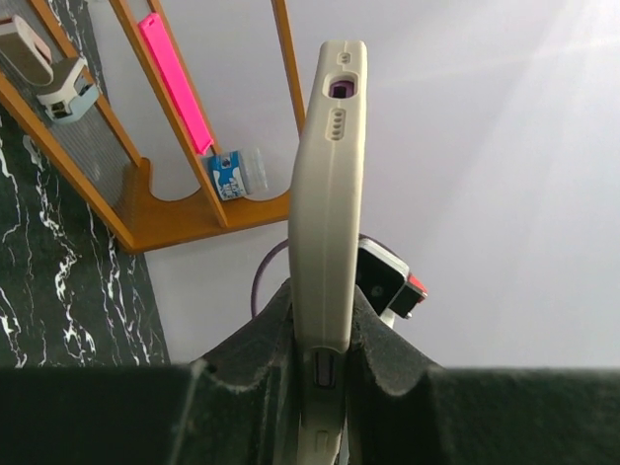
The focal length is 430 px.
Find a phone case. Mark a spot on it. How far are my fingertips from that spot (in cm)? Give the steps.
Where the fingertips would meet: at (322, 291), depth ≈ 14.9 cm
Phone case: at (328, 197), depth ≈ 7.8 cm
Forward = object depth − fingertip depth = 7.8 − 14.9 = -7.1 cm
Right of the fingertips ≈ 0.2 cm
Down from the fingertips ≈ -2.6 cm
Total distance = √(forward² + right² + down²) = √((-7.1)² + 0.2² + (-2.6)²) = 7.6 cm
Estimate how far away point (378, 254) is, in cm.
28.8
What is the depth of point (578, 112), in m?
0.74
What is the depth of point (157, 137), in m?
0.70
